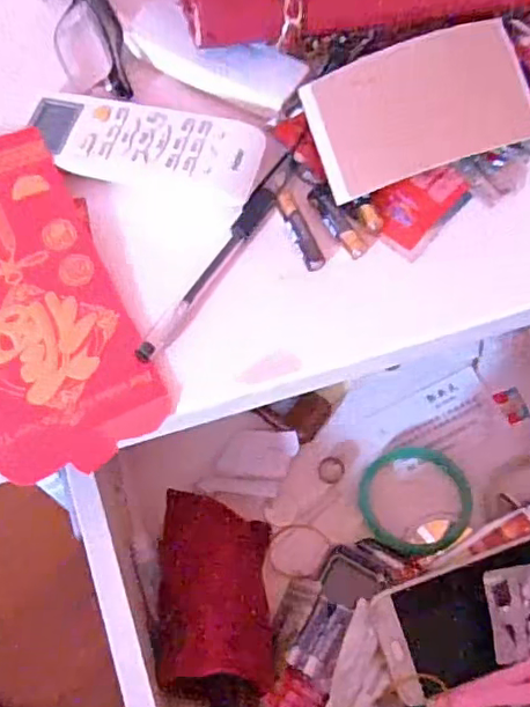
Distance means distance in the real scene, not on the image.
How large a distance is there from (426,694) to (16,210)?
1.189 ft

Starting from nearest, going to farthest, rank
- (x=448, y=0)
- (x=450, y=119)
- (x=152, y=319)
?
1. (x=152, y=319)
2. (x=450, y=119)
3. (x=448, y=0)

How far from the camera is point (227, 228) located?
33.4cm

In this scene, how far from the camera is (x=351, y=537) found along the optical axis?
0.429m

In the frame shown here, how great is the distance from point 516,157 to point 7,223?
266mm

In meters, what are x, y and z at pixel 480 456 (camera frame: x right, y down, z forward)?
(0.152, 0.074, 0.457)

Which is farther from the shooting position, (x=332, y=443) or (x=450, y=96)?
(x=332, y=443)

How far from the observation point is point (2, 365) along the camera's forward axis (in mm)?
304

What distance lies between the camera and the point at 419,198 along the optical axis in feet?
1.168

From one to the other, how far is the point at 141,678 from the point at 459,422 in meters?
0.283

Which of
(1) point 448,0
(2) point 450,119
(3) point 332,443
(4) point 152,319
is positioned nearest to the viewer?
(4) point 152,319

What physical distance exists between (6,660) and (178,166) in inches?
22.32

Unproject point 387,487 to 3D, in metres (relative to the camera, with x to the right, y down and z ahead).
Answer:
(0.085, 0.095, 0.448)

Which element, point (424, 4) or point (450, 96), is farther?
point (424, 4)

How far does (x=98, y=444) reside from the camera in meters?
0.289

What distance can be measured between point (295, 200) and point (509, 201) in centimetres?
11.2

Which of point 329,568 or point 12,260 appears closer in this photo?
point 12,260

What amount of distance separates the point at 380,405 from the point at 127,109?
0.843 feet

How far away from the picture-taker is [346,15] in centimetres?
40.6

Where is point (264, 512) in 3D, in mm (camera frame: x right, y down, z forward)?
(0, 110, 436)

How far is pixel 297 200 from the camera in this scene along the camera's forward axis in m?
0.349

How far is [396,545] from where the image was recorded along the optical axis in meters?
0.426

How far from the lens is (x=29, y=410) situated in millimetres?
295
